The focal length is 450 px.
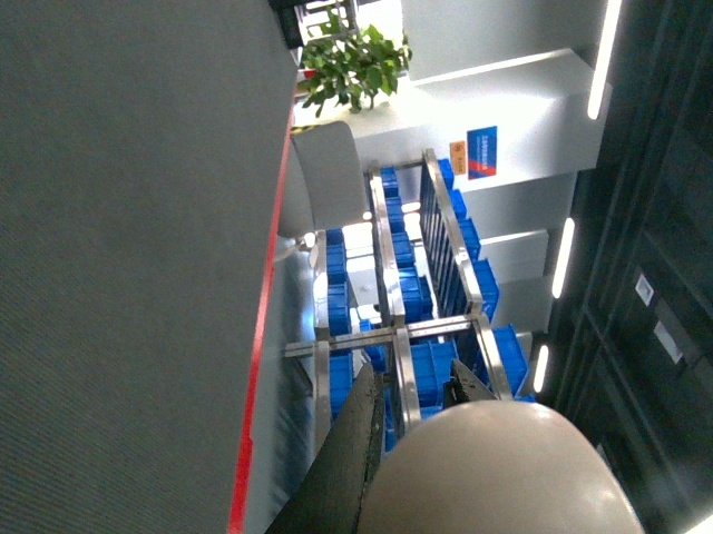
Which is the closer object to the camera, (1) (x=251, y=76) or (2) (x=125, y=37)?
(2) (x=125, y=37)

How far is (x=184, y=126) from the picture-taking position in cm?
45.3

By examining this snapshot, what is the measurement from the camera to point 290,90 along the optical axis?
1035 millimetres

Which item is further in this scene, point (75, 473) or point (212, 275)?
point (212, 275)

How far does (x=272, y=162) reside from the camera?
77.5 centimetres

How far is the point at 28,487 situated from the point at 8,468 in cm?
1.6

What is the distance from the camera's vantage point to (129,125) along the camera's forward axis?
0.349 meters

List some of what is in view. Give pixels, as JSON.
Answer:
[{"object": "stainless-steel rack", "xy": [431, 326]}]

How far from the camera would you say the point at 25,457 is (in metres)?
0.214

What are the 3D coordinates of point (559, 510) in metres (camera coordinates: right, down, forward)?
(0.029, 0.035, 0.067)

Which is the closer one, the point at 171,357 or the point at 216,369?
the point at 171,357

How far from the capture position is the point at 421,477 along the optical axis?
72 mm

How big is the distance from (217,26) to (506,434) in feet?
2.290

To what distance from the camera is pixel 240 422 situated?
0.437 meters

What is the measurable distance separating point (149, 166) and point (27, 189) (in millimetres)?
138

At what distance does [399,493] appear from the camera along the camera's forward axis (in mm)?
71

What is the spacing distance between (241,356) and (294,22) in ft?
2.911

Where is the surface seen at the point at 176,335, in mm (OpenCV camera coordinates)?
(-154, 45, 359)
